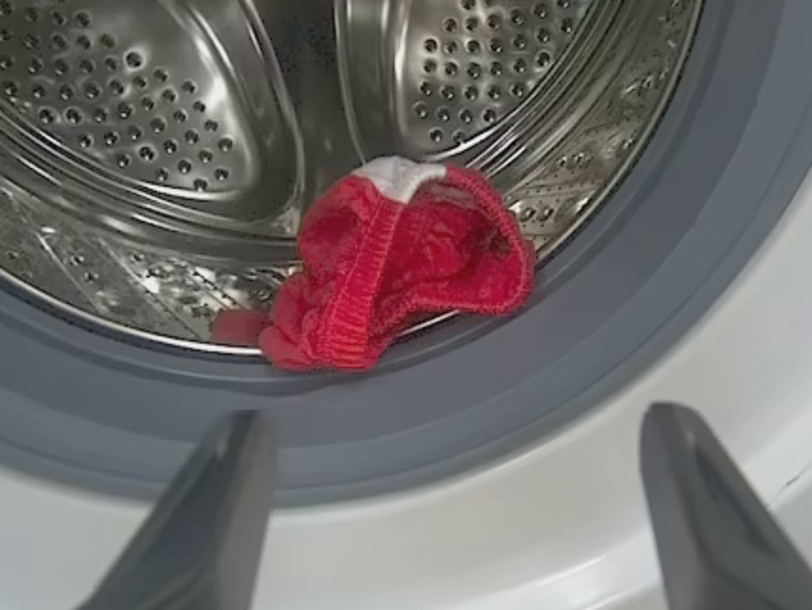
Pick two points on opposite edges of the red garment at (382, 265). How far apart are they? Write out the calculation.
Actual size ≈ 6.4 cm
Endpoints: (346, 174), (408, 328)
Apparent size = √((408 - 346)² + (328 - 174)²) = 166 px
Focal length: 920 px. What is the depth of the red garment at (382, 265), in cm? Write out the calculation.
Depth = focal length · actual size / apparent size = 920 · 6.4 / 166 = 35.5 cm
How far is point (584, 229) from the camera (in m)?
0.337
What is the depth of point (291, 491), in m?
0.323
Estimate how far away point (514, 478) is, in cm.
33.7
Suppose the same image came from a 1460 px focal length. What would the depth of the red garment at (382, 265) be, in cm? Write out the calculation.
Depth = focal length · actual size / apparent size = 1460 · 6.4 / 166 = 56.3 cm
